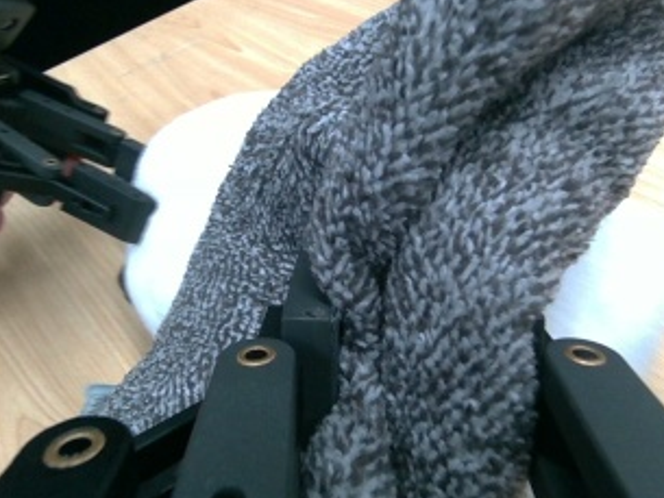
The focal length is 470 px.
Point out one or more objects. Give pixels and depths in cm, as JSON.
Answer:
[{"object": "white plush", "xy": [188, 155], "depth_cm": 19.9}]

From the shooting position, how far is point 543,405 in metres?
0.07

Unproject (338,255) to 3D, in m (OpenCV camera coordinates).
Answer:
(0.001, 0.001, 0.079)

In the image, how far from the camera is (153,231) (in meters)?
0.20

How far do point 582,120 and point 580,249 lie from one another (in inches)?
0.81

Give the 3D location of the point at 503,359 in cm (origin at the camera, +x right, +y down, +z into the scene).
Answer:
(2.6, 1.6, 6.9)

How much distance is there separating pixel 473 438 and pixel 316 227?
42 mm

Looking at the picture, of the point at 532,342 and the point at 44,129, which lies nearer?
the point at 532,342

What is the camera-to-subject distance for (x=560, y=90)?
7.5 centimetres

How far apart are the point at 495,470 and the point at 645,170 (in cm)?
29.1

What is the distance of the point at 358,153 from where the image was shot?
7.6cm

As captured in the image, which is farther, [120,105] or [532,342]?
[120,105]

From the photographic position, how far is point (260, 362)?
0.07 m

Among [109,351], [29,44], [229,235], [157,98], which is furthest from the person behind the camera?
[29,44]

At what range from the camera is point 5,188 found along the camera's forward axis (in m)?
0.19

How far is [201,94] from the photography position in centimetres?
40.1

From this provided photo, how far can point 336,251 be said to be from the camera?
79mm

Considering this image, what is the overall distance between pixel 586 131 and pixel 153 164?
0.18 metres
